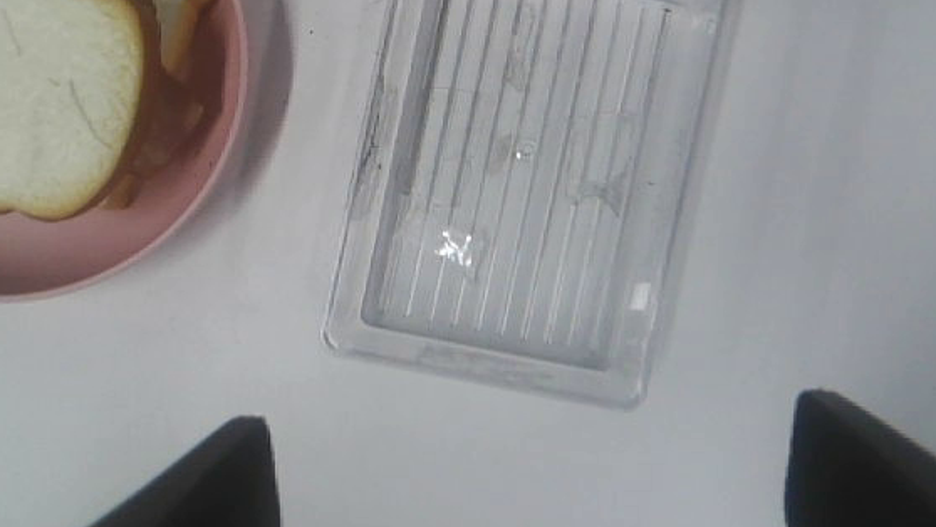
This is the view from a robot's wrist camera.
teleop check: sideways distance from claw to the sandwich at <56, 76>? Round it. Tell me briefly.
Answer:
Maybe 17 cm to the left.
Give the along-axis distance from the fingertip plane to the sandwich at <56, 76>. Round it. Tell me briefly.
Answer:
The sandwich at <56, 76>: 22 cm.
